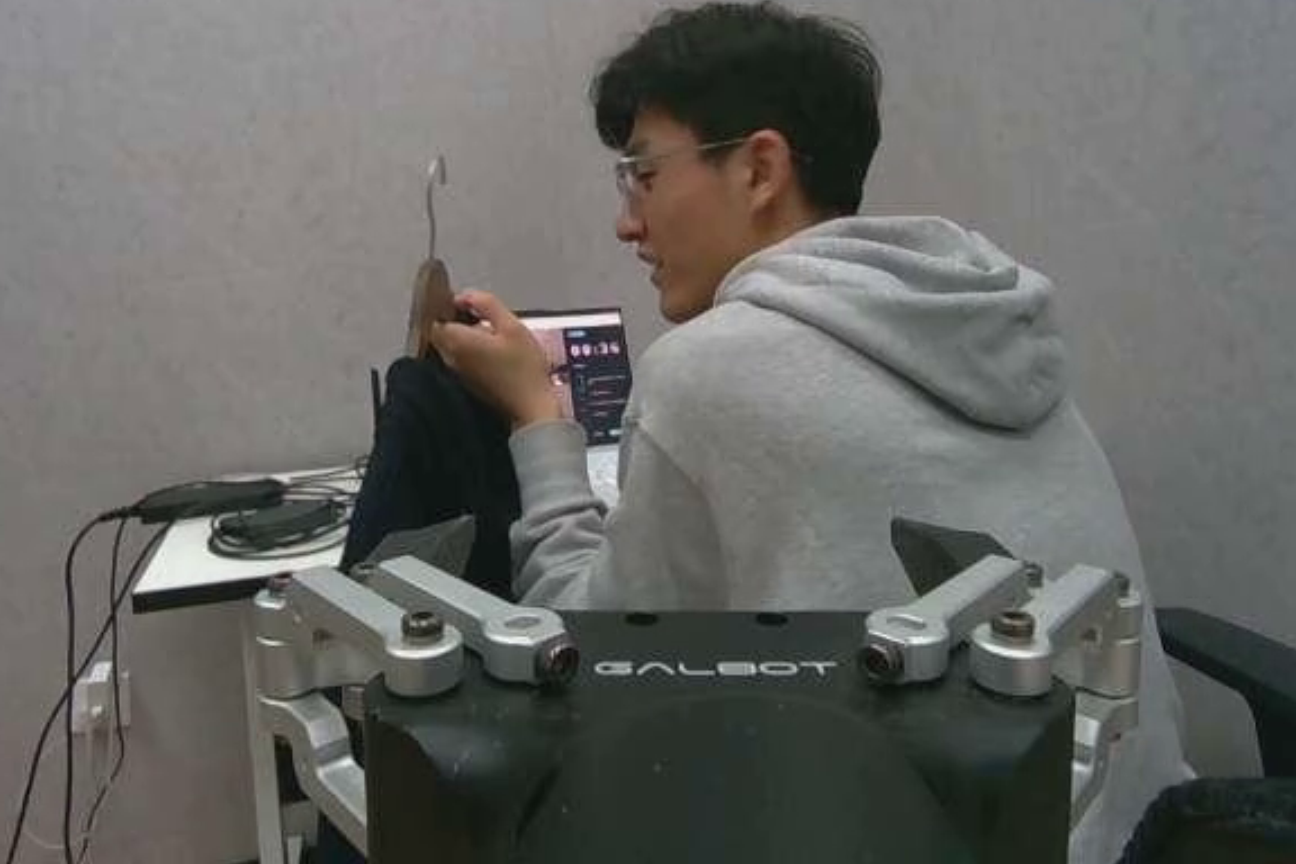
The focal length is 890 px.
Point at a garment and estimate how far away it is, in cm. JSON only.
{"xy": [869, 372], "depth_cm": 55.8}
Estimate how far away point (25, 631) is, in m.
1.398
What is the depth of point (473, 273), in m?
1.578
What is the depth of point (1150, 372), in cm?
120.0
